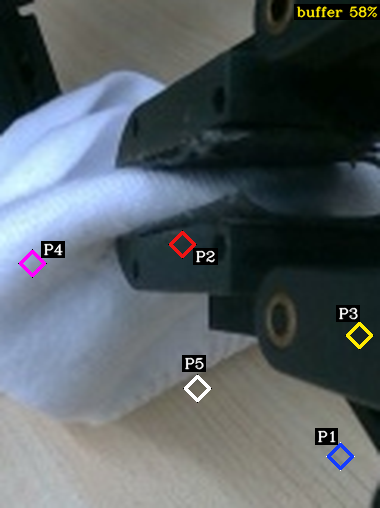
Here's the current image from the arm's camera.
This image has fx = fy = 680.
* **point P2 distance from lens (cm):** 8.2
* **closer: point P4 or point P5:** point P4
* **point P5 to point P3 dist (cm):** 10.9
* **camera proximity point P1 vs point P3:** point P3
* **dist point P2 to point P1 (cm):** 8.6
